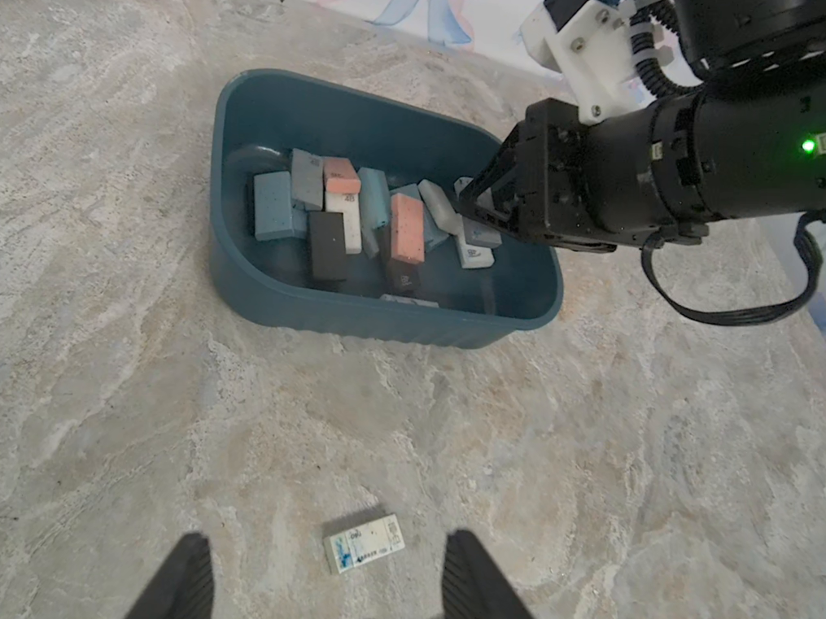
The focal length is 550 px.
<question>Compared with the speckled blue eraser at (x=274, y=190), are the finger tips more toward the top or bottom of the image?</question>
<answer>bottom</answer>
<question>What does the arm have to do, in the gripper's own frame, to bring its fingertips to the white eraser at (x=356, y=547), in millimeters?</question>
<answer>right: 13 mm; down: 178 mm; forward: 128 mm</answer>
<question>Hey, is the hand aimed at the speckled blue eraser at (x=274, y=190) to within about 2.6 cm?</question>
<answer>no</answer>
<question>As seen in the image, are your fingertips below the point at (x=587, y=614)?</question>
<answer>no</answer>
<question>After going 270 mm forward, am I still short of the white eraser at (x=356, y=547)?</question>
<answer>no</answer>
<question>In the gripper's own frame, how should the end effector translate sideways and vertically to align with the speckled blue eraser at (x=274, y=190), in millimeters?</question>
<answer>left: 38 mm; down: 49 mm</answer>
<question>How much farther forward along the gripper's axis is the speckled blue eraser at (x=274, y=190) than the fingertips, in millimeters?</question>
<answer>278 mm</answer>
